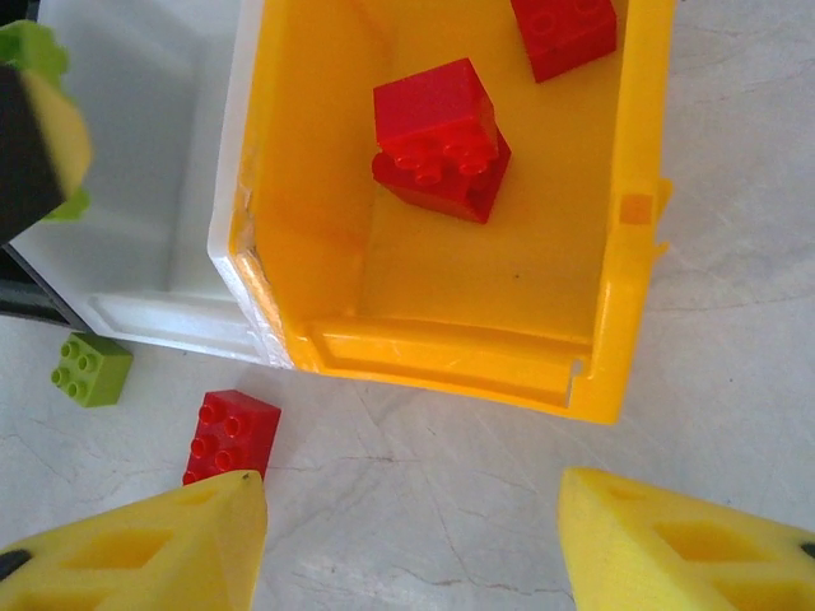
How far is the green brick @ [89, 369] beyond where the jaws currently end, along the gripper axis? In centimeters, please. 15.4
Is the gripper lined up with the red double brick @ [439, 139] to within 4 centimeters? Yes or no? No
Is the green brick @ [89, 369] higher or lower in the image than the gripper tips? Higher
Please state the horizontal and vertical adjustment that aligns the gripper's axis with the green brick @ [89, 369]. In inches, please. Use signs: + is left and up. [6.6, -2.9]
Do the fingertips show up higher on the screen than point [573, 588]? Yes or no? Yes
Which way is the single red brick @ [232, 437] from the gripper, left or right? left
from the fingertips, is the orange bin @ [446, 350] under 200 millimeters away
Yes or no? Yes
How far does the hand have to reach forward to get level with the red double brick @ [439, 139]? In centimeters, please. 9.3
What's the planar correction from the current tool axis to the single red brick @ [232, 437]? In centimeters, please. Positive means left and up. [7.8, -7.9]
